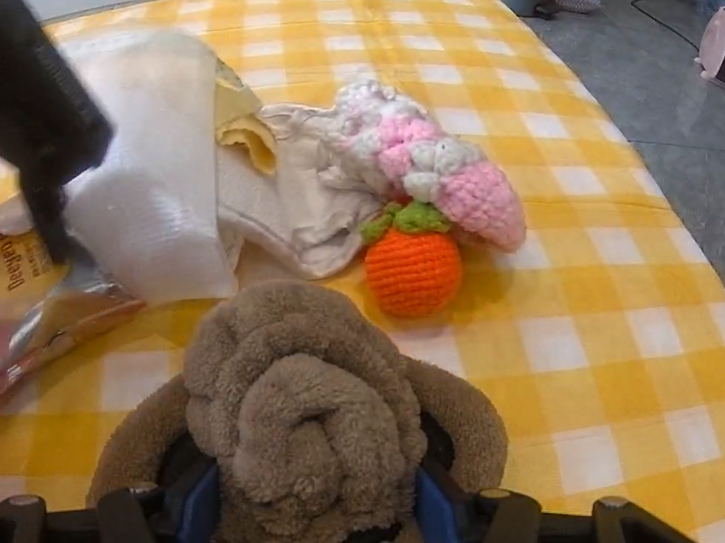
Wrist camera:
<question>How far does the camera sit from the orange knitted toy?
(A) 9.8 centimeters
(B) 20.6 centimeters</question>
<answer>B</answer>
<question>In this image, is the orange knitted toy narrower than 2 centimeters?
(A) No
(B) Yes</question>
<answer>A</answer>
